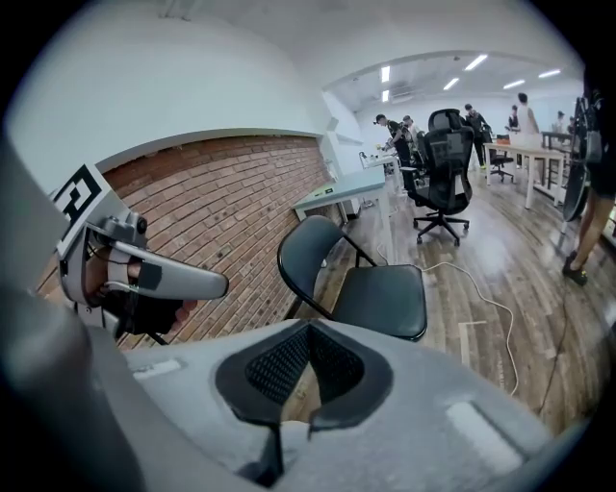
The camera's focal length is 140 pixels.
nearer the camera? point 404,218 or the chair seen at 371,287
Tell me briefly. Should be the chair seen at 371,287.
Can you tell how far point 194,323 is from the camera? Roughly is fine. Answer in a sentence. I'd say 0.56 m.
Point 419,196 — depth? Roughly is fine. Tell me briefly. 1.14 m.
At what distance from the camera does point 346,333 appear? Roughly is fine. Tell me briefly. 0.08 m.
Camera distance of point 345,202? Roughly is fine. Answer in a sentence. It's roughly 2.30 m from the lens.
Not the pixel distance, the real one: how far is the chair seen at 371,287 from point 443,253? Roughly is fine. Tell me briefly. Straight line: 1.01 m.
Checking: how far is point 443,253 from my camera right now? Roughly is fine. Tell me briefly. Roughly 1.05 m from the viewpoint.
